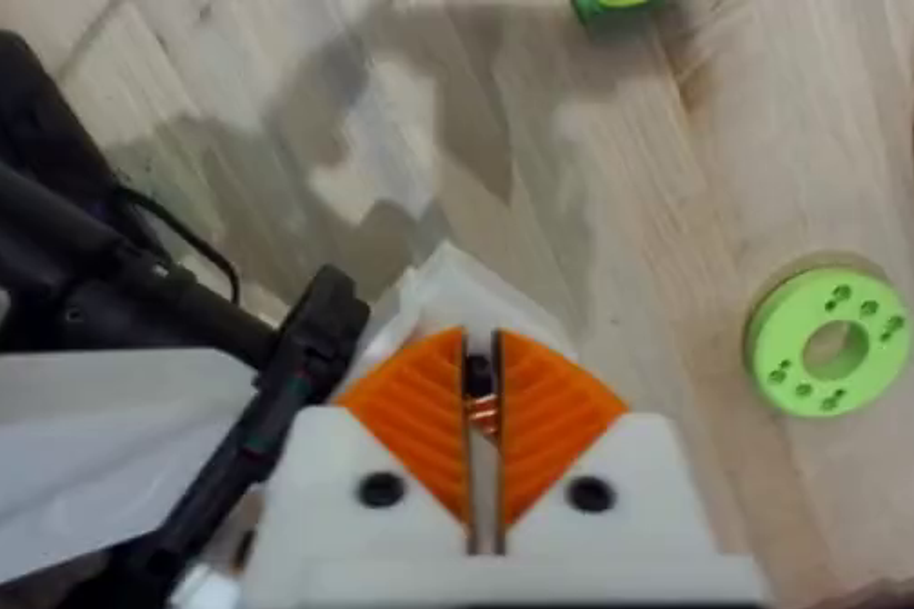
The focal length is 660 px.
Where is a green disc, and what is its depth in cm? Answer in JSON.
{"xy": [831, 328], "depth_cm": 38.9}
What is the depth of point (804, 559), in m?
0.453
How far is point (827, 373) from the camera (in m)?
0.388
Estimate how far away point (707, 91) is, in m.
0.343
